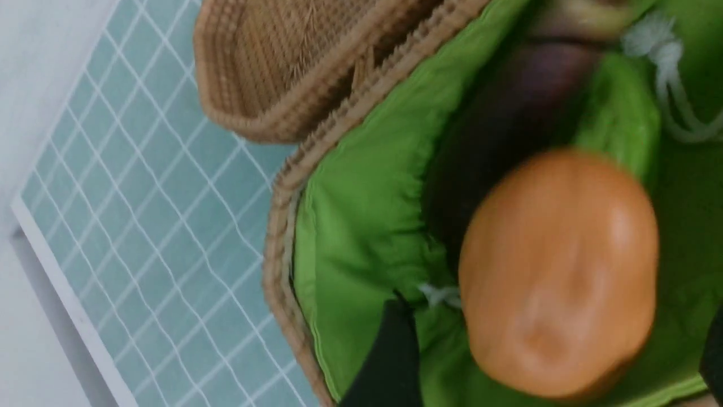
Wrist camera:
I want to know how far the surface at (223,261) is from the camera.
about 41.8 centimeters
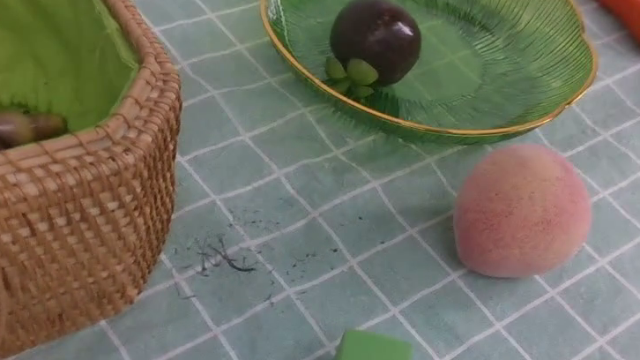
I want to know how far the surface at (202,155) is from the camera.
about 53.0 centimeters
